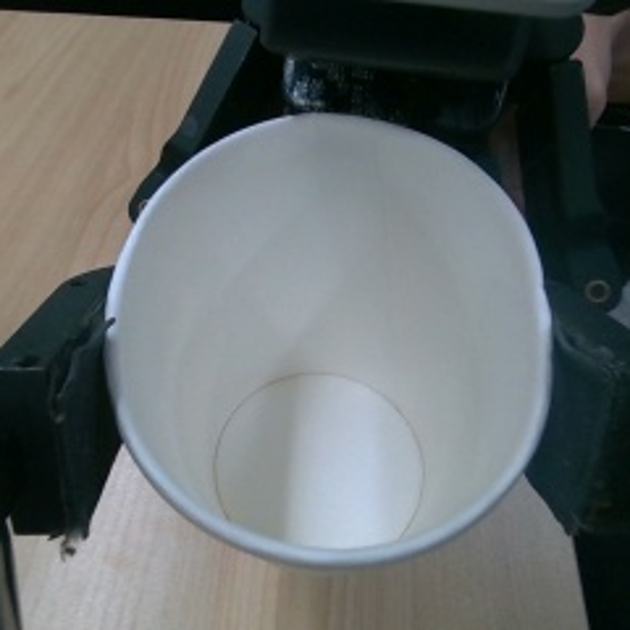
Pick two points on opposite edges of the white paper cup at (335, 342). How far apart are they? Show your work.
Actual size ≈ 6.7 cm
Edges: (109, 334), (547, 350)
Apparent size = √((547 - 109)² + (350 - 334)²) = 438 px
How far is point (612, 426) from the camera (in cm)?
7.4
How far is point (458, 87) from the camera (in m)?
0.111
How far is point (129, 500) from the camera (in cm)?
22.4
